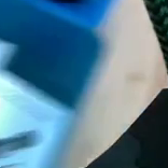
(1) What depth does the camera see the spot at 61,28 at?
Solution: ~28.1 cm
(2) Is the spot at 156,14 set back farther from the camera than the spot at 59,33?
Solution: Nope
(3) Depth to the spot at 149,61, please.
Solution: ~35.5 cm
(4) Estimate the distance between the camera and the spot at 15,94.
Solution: ~27.2 cm
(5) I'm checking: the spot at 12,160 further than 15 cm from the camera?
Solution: Yep
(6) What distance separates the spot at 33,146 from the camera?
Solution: ~26.2 cm
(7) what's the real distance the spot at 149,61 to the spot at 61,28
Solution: ~11.3 cm
